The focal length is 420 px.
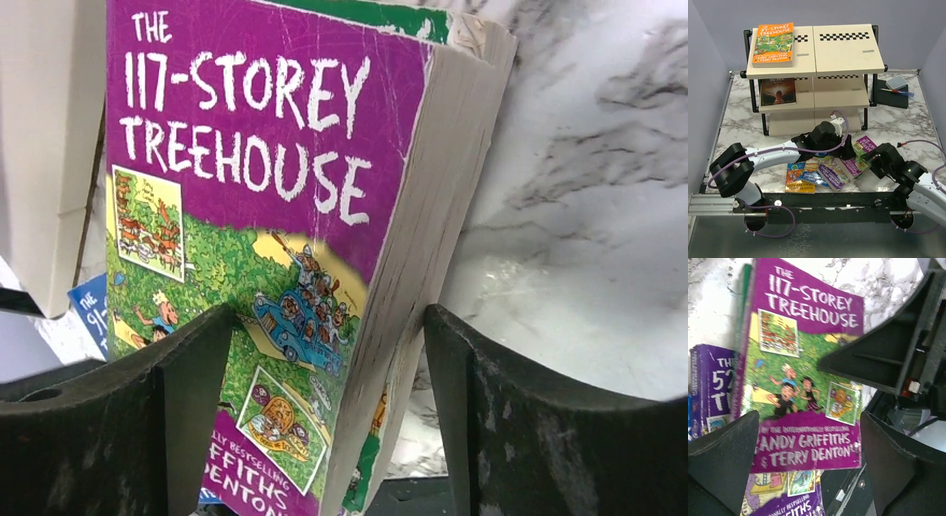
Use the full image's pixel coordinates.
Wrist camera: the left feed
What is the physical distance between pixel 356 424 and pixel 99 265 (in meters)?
0.351

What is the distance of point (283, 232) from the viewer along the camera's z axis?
0.122 metres

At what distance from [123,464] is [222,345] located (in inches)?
2.31

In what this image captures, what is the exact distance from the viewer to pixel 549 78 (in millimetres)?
123

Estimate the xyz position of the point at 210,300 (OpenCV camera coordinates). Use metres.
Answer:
(-0.048, 0.014, 0.148)

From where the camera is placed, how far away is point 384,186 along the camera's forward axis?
0.335ft

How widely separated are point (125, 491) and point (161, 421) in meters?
0.015

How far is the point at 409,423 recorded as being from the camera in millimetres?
234

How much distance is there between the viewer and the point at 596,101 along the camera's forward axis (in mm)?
119

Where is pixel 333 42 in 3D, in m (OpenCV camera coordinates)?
(-0.003, -0.051, 0.097)

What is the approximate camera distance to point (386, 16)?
103mm

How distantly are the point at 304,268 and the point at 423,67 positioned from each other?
0.062m

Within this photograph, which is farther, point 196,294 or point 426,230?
point 196,294

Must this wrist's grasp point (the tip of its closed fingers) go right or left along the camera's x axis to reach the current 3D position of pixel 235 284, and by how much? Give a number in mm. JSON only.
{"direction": "left", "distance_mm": 31}

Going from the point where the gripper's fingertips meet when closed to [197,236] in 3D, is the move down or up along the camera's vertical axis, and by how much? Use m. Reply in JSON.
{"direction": "up", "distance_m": 0.028}

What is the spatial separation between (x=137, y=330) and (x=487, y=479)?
0.152 metres

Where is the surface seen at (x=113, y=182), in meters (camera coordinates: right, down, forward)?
(-0.087, -0.029, 0.156)

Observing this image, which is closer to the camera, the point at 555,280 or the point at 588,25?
the point at 588,25

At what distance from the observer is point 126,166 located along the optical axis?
14.9 centimetres

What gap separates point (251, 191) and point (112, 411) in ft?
0.236

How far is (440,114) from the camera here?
99 mm

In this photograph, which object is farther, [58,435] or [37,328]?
[37,328]

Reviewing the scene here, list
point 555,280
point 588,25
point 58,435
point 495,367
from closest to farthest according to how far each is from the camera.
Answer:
point 58,435 → point 495,367 → point 588,25 → point 555,280

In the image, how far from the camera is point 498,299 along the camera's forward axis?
0.166 m

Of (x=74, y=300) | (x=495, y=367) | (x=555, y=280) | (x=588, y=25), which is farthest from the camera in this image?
(x=74, y=300)

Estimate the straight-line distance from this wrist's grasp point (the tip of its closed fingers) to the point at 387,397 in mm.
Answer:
37

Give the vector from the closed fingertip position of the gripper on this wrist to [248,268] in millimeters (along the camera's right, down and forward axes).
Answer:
(-25, -17, -15)
